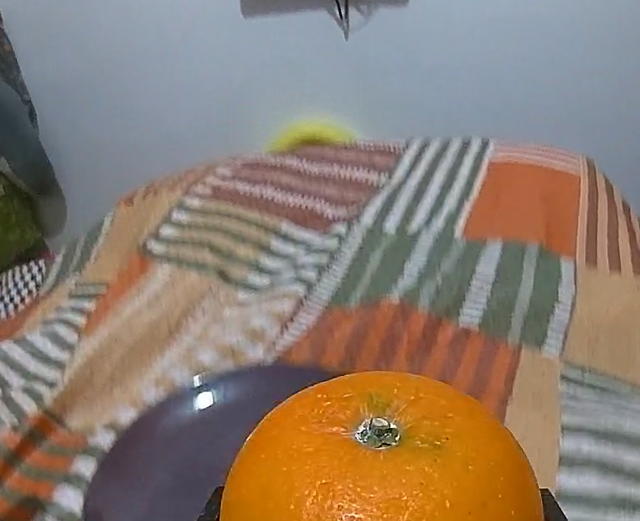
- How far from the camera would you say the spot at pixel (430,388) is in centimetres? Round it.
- 9 centimetres
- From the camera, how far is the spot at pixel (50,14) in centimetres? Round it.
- 131 centimetres
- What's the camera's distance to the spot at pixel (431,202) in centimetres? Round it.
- 55 centimetres
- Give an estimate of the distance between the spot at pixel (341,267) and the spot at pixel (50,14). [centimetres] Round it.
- 143 centimetres
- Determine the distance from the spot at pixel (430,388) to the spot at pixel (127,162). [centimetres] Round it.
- 156 centimetres
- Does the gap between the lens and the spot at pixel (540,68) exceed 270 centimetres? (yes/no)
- No
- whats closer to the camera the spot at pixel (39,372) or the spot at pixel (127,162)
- The spot at pixel (39,372)
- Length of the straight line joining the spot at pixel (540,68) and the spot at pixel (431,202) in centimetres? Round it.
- 82 centimetres
